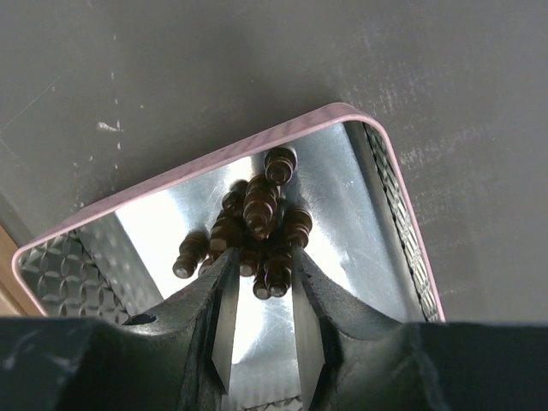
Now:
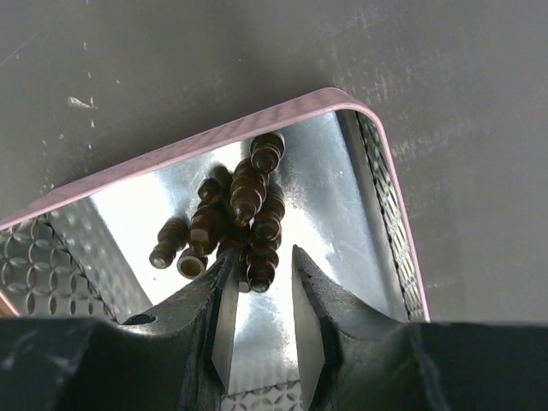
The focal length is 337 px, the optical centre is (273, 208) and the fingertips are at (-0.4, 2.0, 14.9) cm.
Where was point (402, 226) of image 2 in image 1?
[413, 231]
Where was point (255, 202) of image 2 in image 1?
[266, 214]
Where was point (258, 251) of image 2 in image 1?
[275, 259]
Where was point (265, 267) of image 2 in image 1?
[282, 272]
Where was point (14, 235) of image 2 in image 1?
[48, 250]
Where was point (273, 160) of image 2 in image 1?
[286, 172]
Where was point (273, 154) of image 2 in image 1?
[286, 167]
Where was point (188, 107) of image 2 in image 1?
[206, 126]
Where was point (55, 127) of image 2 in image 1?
[85, 150]
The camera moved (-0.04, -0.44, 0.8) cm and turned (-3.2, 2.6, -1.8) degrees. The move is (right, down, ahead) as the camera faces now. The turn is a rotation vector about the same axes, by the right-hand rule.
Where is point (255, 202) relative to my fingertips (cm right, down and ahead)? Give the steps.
Same point in image 1: (266, 214)
Lens distortion: small
With the camera's turn undone = (266, 214) rotated by (3.2, -2.6, 1.8) degrees = (251, 195)
Disparity in y = 195 − 202 = -7 px, too small to triangulate
Depth by eye ≈ 13.9 cm
Right of the camera = (x − centre x) × depth / focal length = (255 − 273) × 13.9 / 337 = -0.7 cm
Down from the camera = (y − centre y) × depth / focal length = (202 − 208) × 13.9 / 337 = -0.2 cm
From the fingertips = (right, down, depth) − fingertips = (-0.7, -0.2, 13.9) − (-0.4, 2.0, 14.9) = (-0.3, -2.2, -1.0) cm
Would closing now pinch that exact spot? no
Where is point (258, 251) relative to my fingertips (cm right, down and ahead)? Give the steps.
Same point in image 1: (275, 259)
Lens distortion: small
With the camera's turn undone = (275, 259) rotated by (3.2, -2.6, 1.8) degrees = (258, 240)
Disparity in y = 240 − 251 = -11 px
Pixels from centre = 240 − 208 = 32 px
Depth = (focal length × move down − pixels from centre × move ahead) / disparity = (337 × (-0.44) − 32 × 0.8) / (-11) = (-148.28 − 25.6) / (-11) = -173.88 / (-11) = 15.8 cm
Right of the camera = (x − centre x) × depth / focal length = (258 − 273) × 15.8 / 337 = -0.7 cm
Down from the camera = (y − centre y) × depth / focal length = (251 − 208) × 15.8 / 337 = 2.0 cm
From the fingertips = (right, down, depth) − fingertips = (-0.7, 2.0, 15.8) − (-0.4, 2.0, 14.9) = (-0.3, 0.0, 0.9) cm
Would closing now pinch that exact spot? maybe
